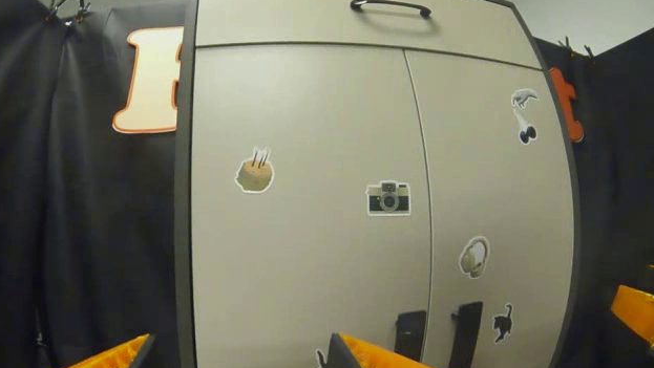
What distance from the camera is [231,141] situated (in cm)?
31.2

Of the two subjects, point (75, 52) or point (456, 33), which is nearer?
point (456, 33)

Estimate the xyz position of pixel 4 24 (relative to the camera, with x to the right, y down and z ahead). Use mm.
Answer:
(-586, -375, 347)

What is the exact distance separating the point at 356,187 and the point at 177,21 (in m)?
0.64

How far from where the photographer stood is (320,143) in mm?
327

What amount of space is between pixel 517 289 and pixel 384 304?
0.590 ft

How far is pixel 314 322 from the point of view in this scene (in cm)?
29.2

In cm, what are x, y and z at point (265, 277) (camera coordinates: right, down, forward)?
(-5.4, 9.7, 29.1)

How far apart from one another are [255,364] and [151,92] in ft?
1.95

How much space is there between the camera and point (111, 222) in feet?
1.78

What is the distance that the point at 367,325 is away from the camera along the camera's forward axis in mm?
301

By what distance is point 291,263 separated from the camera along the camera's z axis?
0.978ft

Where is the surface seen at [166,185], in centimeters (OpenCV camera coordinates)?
(-30.2, 0.1, 58.3)

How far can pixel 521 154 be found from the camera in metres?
0.37

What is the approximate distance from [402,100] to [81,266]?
63.3 cm

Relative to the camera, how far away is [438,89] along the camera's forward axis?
36.7 cm

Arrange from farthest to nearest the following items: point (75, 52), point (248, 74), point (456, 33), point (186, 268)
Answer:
point (75, 52), point (456, 33), point (248, 74), point (186, 268)

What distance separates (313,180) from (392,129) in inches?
4.15

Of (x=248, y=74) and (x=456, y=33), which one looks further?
(x=456, y=33)

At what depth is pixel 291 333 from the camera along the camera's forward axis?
0.939 feet

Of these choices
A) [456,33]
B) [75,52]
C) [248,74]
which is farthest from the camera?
[75,52]

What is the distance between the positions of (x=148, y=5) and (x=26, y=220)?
64.2cm

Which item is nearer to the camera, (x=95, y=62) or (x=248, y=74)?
(x=248, y=74)
